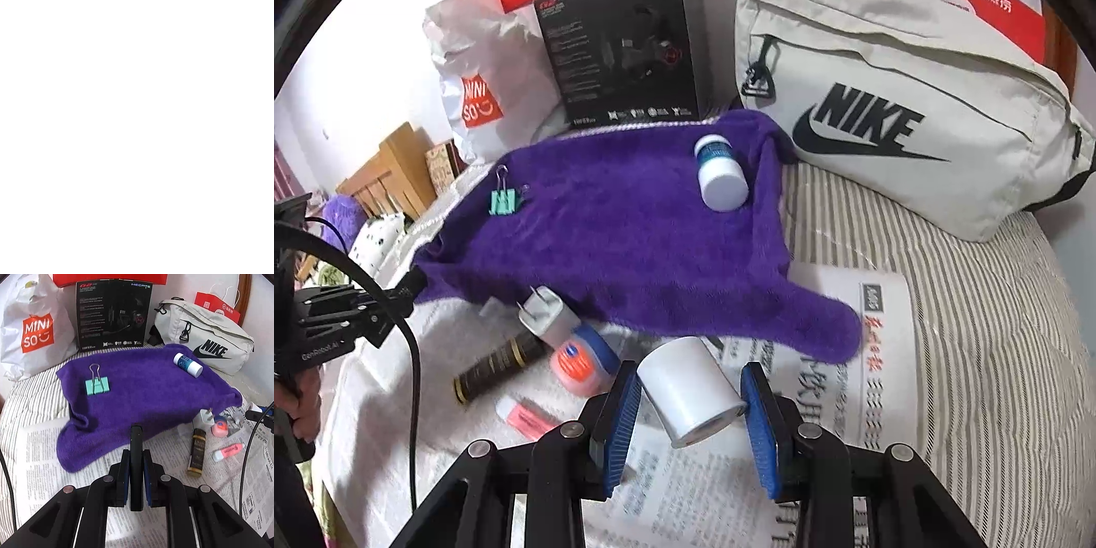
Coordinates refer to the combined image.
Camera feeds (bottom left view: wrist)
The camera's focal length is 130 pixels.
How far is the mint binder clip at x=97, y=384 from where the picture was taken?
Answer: approximately 22.4 cm
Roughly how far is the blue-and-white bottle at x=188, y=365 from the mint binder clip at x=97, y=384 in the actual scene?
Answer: approximately 22.2 cm
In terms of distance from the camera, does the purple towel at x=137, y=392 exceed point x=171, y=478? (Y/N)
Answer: Y
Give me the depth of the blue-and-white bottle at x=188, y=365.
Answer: approximately 29.2 cm
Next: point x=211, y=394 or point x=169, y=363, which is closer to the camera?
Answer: point x=211, y=394
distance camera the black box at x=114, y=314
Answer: approximately 28.9 cm
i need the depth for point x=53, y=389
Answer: approximately 23.8 cm
